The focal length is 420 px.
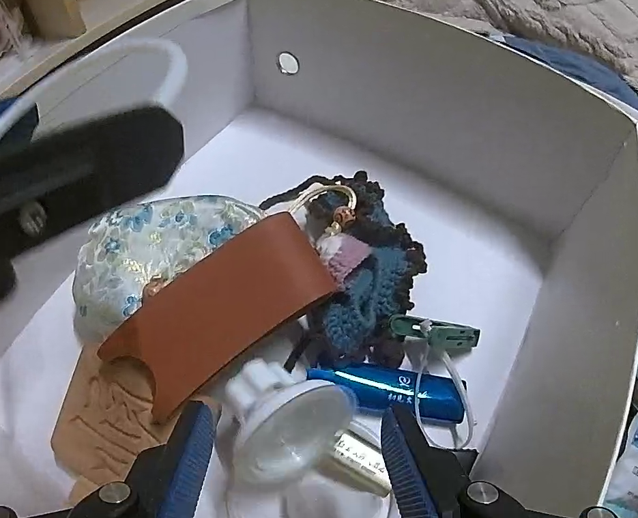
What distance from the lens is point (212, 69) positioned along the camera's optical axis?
0.865ft

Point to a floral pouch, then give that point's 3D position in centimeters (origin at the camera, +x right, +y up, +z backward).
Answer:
[132,244], at (-9.4, 0.9, -20.1)

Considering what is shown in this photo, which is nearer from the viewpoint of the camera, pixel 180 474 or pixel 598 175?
pixel 180 474

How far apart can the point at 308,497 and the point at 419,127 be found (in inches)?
9.01

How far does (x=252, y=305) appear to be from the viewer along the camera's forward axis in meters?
0.176

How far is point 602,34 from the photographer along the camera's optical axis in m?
0.422

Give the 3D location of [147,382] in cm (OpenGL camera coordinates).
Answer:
(-7.5, -5.3, -16.8)

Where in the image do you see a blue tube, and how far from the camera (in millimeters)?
(383, 385), 191 millimeters

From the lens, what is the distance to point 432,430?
0.626 ft

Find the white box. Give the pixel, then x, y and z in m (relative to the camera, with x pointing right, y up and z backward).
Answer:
[439, 61], at (0.071, 0.117, -0.223)

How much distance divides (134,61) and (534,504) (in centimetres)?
27.2

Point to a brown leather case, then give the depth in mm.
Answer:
[221,306], 175 mm

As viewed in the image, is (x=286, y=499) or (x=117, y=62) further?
(x=117, y=62)

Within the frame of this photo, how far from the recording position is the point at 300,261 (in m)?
0.186

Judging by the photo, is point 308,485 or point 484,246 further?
point 484,246

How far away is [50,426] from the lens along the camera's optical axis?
7.10 inches

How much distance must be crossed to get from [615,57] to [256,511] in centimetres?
64.0

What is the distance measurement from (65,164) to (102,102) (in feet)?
0.573

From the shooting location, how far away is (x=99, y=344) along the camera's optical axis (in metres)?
0.178

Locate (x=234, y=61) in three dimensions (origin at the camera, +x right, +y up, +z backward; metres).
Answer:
(-0.059, 0.144, -0.278)

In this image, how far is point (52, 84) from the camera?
16.4 cm
